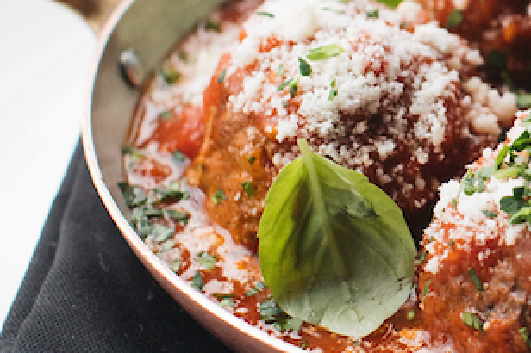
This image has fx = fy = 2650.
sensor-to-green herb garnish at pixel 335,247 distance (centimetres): 49
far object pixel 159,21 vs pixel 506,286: pixel 159,21
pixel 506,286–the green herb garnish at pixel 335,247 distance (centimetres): 4
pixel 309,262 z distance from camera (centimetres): 49
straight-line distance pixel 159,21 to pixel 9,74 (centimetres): 4
